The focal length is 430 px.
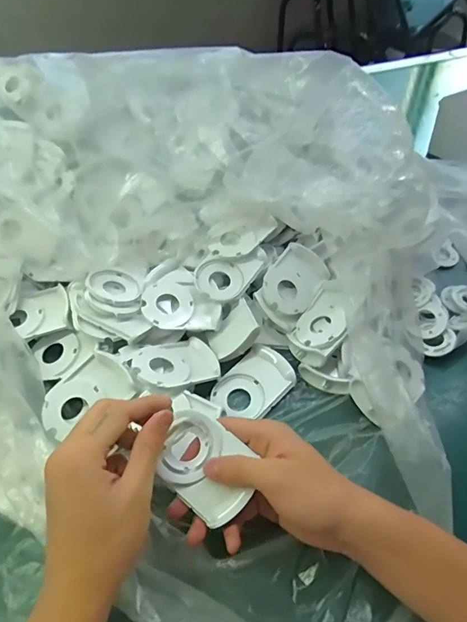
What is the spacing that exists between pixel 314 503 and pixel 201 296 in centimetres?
23.4

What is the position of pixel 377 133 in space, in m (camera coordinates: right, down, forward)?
(0.139, -0.171, 0.404)

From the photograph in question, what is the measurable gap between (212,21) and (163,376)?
187.0cm

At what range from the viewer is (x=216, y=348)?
44.5 centimetres

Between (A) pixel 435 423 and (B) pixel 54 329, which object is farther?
(B) pixel 54 329

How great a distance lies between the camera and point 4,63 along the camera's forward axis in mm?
602

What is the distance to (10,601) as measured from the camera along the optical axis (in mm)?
319

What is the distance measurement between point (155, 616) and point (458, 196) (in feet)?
1.79

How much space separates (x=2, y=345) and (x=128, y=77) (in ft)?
1.21

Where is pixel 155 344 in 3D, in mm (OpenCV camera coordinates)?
(-80, 34, 449)

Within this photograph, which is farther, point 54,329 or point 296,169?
point 54,329

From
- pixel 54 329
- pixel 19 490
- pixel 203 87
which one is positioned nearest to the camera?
pixel 19 490

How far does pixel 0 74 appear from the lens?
0.59m

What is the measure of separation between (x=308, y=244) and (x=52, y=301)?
0.29m

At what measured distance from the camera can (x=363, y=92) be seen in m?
0.42

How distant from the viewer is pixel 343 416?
409mm

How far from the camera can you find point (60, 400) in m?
0.40

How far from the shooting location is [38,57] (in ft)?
1.92

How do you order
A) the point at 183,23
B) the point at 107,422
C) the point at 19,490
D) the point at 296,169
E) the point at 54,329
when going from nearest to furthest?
the point at 107,422 < the point at 19,490 < the point at 296,169 < the point at 54,329 < the point at 183,23

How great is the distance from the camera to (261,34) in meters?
1.76

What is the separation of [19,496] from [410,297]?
16.07 inches

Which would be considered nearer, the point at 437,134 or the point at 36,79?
the point at 36,79

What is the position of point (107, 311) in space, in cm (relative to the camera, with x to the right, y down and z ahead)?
(-12.3, 0.0, 43.0)
